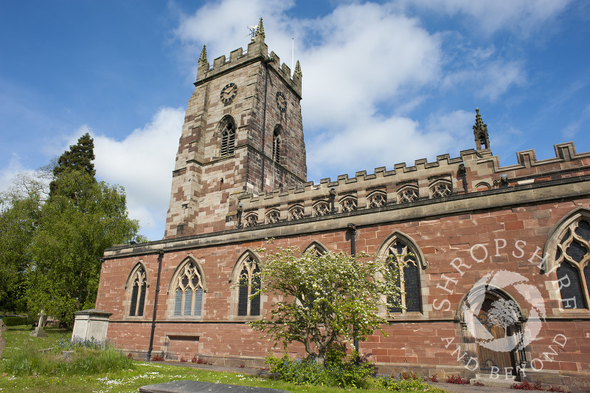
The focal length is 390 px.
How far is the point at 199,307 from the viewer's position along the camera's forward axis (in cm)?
1761

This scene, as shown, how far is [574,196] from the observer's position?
11.2m

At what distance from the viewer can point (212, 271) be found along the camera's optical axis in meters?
17.5

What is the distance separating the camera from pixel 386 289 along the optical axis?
36.9 feet

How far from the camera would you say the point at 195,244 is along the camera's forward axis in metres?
18.3

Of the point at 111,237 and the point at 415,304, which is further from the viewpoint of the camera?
the point at 111,237

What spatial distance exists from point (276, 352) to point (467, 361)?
22.1 feet

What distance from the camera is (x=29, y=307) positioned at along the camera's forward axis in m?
26.1

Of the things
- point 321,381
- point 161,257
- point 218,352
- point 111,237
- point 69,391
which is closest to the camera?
point 69,391

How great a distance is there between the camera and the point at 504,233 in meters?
11.9

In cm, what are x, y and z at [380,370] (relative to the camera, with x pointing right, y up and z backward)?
(274, -554, -1244)

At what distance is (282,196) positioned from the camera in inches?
972

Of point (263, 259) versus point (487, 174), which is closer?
point (263, 259)

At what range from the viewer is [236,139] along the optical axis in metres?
28.9

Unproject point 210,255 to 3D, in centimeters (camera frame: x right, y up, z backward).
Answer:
(-385, -271, -1777)

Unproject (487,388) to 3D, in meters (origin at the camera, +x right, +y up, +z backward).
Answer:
(5.19, -5.17, -10.53)

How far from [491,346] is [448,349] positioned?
1.22 metres

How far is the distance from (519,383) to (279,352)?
7.88m

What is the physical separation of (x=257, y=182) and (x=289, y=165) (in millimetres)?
4898

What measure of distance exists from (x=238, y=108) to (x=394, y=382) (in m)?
23.9

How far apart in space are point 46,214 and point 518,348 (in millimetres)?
32435

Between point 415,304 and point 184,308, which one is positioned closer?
point 415,304

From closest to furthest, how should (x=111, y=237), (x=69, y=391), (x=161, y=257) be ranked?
(x=69, y=391)
(x=161, y=257)
(x=111, y=237)
